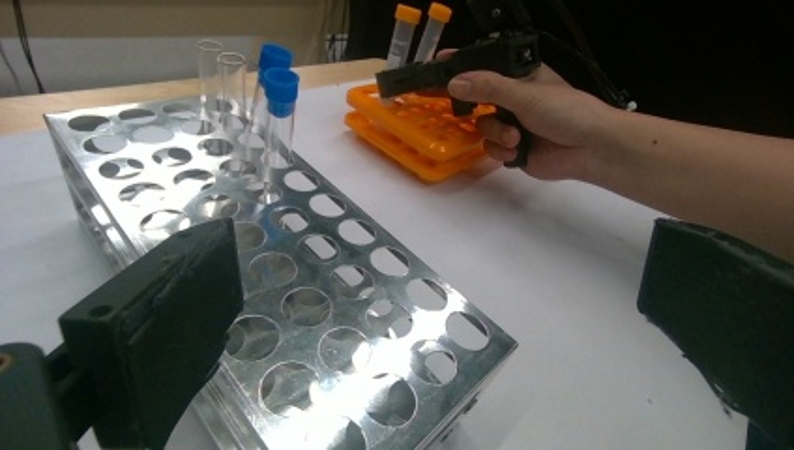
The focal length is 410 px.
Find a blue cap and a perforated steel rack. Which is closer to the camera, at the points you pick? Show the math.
Blue cap: pixel (281, 79), depth ≈ 19.8 cm
Perforated steel rack: pixel (366, 355), depth ≈ 14.8 cm
Depths: 14.8 < 19.8
Closer: perforated steel rack
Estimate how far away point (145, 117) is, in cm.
23.1
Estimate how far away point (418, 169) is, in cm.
37.1
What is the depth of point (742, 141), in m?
0.285
